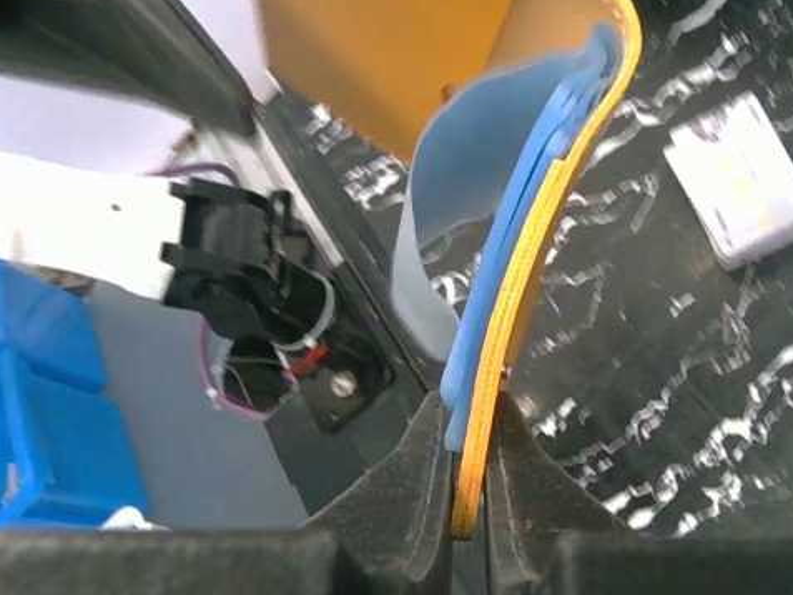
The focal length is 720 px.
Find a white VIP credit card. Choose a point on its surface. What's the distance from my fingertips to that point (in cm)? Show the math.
Where the fingertips would meet: pixel (470, 404), depth ≈ 14.9 cm
White VIP credit card: pixel (725, 153), depth ≈ 43.0 cm
Ahead = object depth − fingertip depth = 43.0 − 14.9 = 28.1 cm
Right of the fingertips ≈ 14.9 cm
Down from the fingertips ≈ -11.3 cm
Straight-line distance = √(ahead² + right² + down²) = √(28.1² + 14.9² + (-11.3)²) = 33.8 cm
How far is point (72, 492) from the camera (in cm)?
52.9
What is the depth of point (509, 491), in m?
0.091
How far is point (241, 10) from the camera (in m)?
0.695
